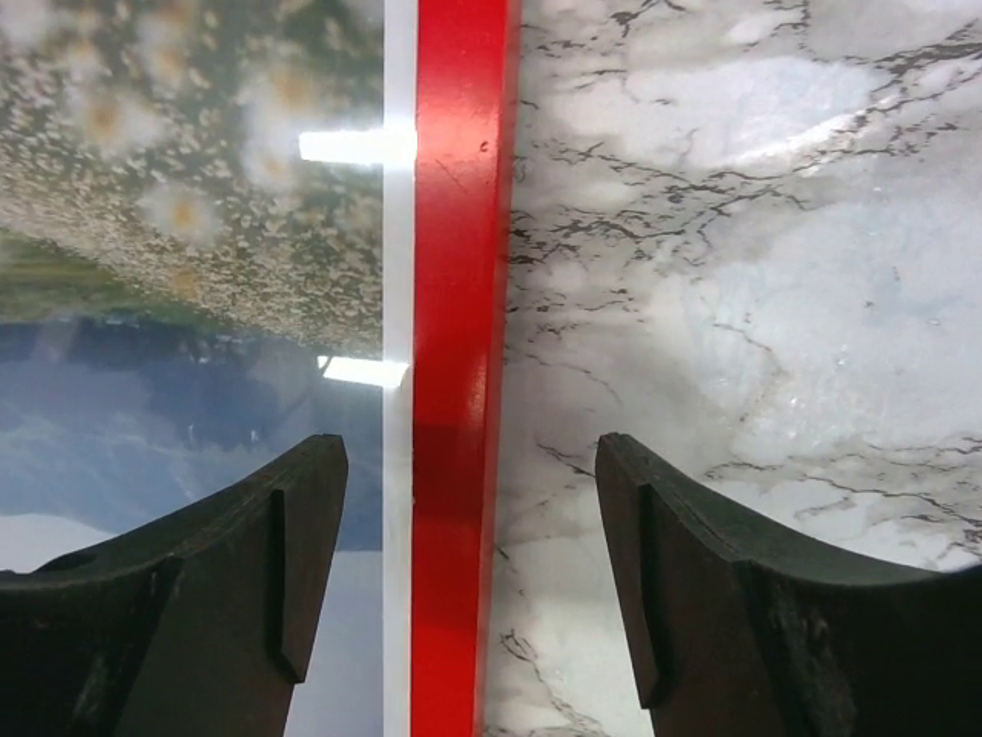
depth at the red bar: 129 mm
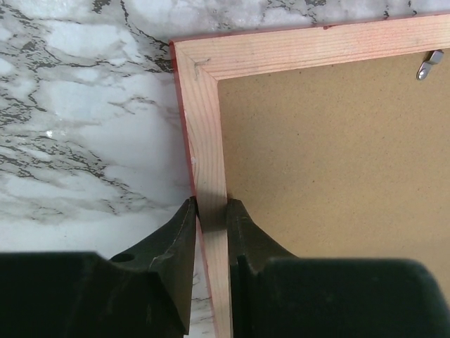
depth at the small metal clip: 144 mm
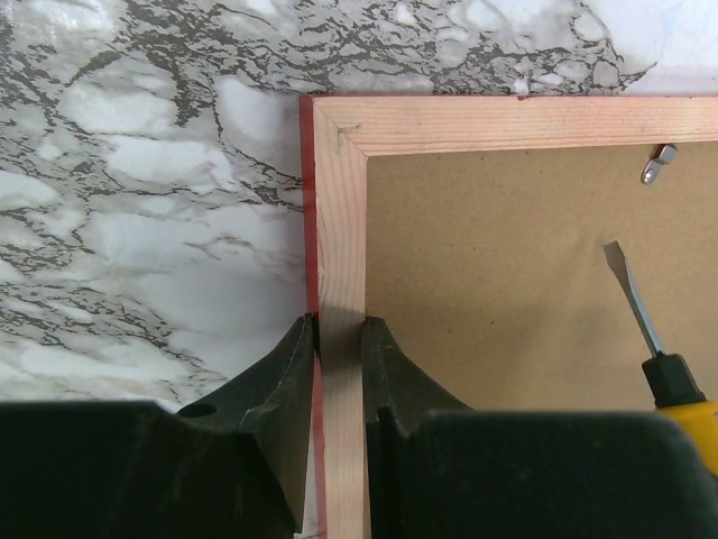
depth at the yellow-handled screwdriver: 141 mm
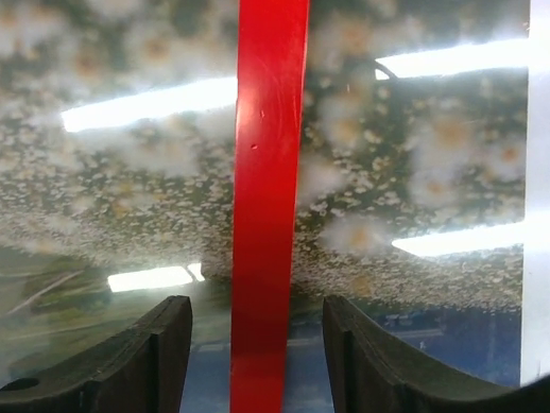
depth at the red bar located at (273, 21): 126 mm
